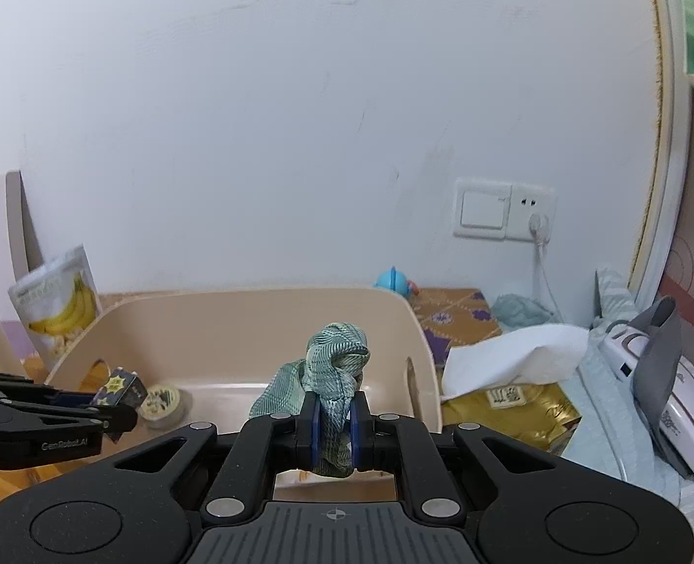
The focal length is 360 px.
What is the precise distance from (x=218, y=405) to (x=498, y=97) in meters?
0.539

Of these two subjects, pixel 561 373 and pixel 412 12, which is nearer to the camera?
pixel 561 373

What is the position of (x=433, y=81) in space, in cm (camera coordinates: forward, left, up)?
(44.1, -12.0, 27.9)

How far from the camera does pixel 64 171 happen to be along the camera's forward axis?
484 mm

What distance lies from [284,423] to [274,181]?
0.467 metres

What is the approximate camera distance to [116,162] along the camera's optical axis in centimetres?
48.6

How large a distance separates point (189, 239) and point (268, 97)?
25.9cm

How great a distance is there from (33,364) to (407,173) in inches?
25.36

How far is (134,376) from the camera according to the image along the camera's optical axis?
22.5cm

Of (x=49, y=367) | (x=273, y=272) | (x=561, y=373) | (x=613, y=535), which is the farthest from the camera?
(x=273, y=272)

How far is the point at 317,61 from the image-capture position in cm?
43.1

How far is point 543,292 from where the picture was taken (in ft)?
1.926

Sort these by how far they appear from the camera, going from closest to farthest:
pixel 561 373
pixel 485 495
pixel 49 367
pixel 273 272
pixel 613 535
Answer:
pixel 613 535 → pixel 485 495 → pixel 561 373 → pixel 49 367 → pixel 273 272

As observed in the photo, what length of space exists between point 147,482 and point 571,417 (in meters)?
0.303

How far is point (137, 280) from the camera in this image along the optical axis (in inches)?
23.12

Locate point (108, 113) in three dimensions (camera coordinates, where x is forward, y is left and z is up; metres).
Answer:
(0.447, 0.375, 0.281)

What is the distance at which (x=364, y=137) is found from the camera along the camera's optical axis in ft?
1.582

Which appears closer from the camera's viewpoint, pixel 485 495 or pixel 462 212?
pixel 485 495

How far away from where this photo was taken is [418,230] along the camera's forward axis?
1.787ft

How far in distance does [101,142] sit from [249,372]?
1.492 feet

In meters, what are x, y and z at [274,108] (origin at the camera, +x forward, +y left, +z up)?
(0.463, 0.099, 0.244)

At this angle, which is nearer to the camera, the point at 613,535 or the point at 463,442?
the point at 613,535

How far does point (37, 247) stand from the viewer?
1.791 feet
